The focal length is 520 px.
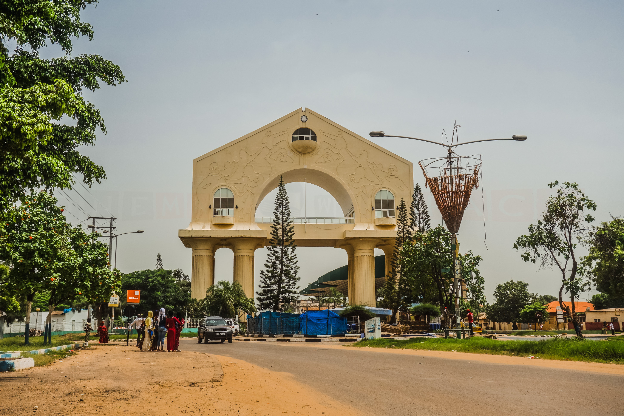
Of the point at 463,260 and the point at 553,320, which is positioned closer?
the point at 463,260

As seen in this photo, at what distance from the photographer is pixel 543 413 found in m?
5.74

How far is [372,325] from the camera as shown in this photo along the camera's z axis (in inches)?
930

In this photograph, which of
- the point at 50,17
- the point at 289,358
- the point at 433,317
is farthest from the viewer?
the point at 433,317

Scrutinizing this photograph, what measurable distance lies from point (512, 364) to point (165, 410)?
24.3 ft

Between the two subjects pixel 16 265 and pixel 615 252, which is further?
pixel 615 252

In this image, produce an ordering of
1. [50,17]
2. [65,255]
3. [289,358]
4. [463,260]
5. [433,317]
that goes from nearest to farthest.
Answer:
[50,17] < [289,358] < [65,255] < [463,260] < [433,317]

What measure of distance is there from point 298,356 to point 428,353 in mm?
3759

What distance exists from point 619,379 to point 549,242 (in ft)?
44.0

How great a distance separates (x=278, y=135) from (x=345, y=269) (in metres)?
24.2

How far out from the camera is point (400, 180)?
144 ft

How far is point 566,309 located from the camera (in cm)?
1902

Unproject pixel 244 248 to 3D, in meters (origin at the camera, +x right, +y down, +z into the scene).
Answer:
(-5.49, 3.27, 42.19)

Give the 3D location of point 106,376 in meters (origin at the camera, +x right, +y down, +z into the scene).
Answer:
(-3.67, 3.01, 9.22)

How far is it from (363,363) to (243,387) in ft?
15.0

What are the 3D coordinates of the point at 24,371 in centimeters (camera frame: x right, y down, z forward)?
(-543, 309, 974)

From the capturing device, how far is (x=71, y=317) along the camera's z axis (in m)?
60.4

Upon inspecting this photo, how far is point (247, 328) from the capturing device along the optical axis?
37500mm

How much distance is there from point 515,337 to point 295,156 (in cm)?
2278

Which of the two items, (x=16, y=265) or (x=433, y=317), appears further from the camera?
(x=433, y=317)

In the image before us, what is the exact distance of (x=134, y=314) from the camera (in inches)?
1097

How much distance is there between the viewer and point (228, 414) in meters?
6.09

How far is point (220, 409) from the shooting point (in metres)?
6.36
